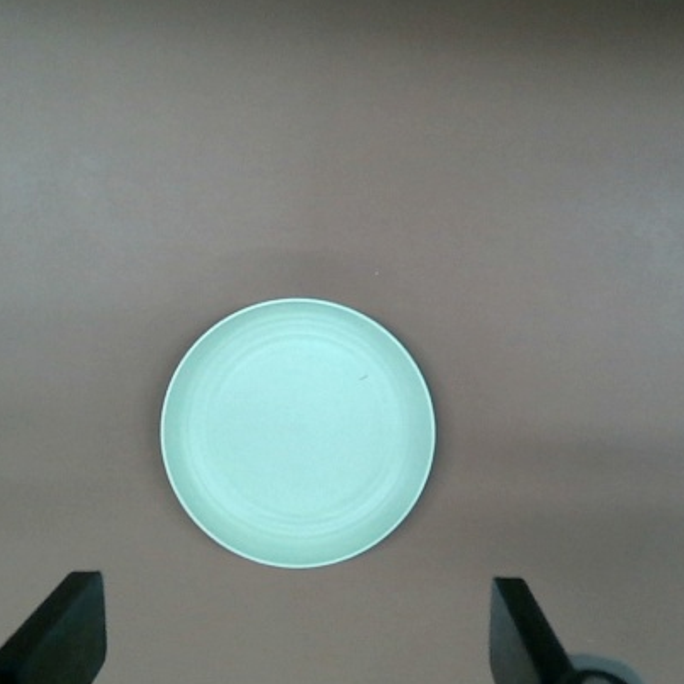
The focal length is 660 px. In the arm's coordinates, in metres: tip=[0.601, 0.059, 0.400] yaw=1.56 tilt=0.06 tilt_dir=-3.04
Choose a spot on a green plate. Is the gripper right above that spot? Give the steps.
Green plate: pixel (301, 430)
Going straight down, the gripper lands at: (333, 394)
Offset right in the image ≈ -0.028 m
Offset up in the image ≈ -0.030 m
Image right, in the arm's axes = (cos(yaw), sin(yaw)) = (cos(1.56), sin(1.56)) = (0.011, 1.000)
Image up, in the arm's axes = (-sin(yaw), cos(yaw)) = (-1.000, 0.011)
Move = offset right × image right + offset up × image up = -0.028 × (0.011, 1.000) + (-0.030) × (-1.000, 0.011) = (0.030, -0.028) m
New position = tip + move = (0.601, 0.059) + (0.030, -0.028) = (0.631, 0.031) m
Distance to move = √(0.030² + (-0.028)²) = 0.041 m
Lined up (within 0.02 m)? 0.041 ≥ 0.02, so no
